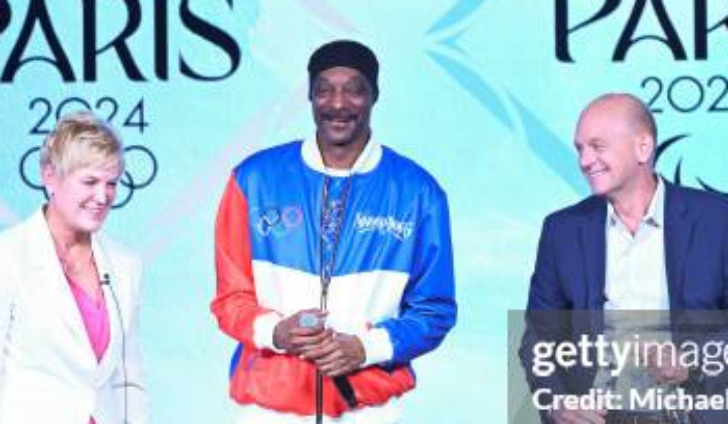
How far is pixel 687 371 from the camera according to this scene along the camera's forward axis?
9.60m

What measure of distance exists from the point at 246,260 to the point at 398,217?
0.38 metres

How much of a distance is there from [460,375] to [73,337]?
5.87ft

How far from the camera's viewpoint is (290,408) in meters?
9.52

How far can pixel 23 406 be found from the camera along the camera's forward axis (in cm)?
949

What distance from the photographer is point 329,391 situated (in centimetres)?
957

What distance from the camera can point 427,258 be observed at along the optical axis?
32.1ft

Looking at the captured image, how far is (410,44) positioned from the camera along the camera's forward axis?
1110cm

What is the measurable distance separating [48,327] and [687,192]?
5.00 feet

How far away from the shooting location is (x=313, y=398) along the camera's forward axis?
31.3 feet

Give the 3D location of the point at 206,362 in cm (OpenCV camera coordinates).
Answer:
(-41, 40, 1105)

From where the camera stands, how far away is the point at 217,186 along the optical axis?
437 inches

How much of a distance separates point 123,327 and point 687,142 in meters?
2.00

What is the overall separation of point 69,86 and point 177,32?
321 mm

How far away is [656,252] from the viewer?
9.67 meters

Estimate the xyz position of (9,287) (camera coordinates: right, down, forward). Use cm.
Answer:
(-80, 17, 954)

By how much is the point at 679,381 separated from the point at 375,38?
186 cm

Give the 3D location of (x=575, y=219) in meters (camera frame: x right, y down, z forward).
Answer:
(0.50, 0.02, 9.89)
